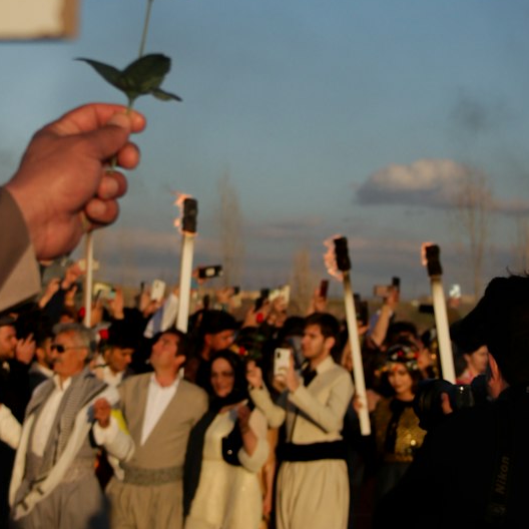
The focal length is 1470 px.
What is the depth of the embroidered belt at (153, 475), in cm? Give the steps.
Opposite edges: (123, 476), (183, 476)
Physical span ≈ 41.2 cm
Span in pixels = 183 − 123 = 60 px
Distance = focal length × physical span / span in pixels = 1470 × 41.2 / 60 = 1009.4 cm
